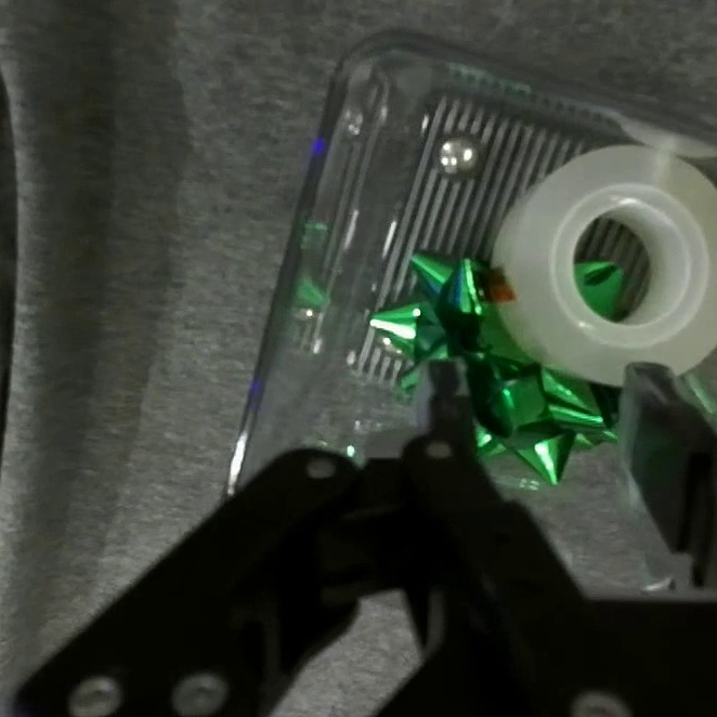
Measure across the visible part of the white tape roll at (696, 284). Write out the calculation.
True size ≈ 6.4 cm
Edge pixels: (582, 378), (664, 130)
Apparent size = sqrt((664 - 582)^2 + (378 - 130)^2) = 261 px
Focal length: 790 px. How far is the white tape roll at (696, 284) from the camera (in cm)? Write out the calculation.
Distance from the camera = focal length * true size / apparent size = 790 * 6.4 / 261 = 19.4 cm
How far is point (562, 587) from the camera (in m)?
0.088
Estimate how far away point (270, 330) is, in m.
0.222
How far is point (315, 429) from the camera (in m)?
0.231
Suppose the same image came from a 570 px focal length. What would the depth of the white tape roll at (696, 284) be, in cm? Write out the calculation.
Distance from the camera = focal length * true size / apparent size = 570 * 6.4 / 261 = 14.0 cm
